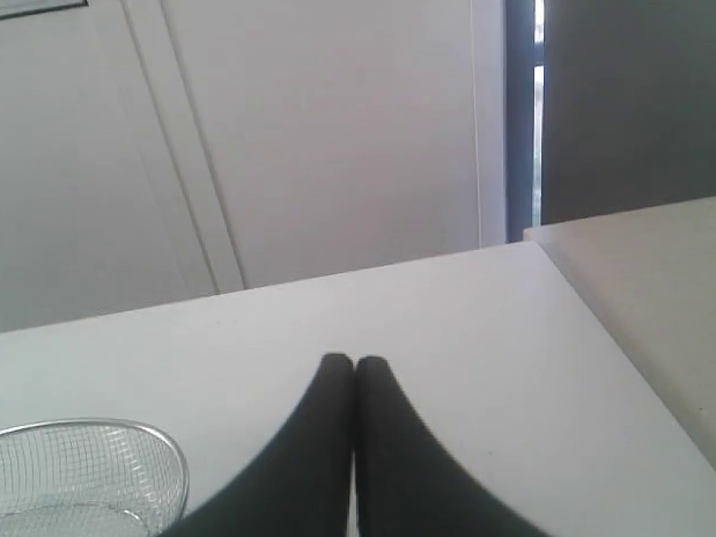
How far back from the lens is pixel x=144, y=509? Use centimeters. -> 52.1
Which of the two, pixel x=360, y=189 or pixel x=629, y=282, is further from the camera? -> pixel x=360, y=189
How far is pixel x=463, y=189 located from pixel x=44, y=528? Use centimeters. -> 77.5
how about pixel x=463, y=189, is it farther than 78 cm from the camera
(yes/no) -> Yes
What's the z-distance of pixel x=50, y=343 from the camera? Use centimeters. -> 79.3
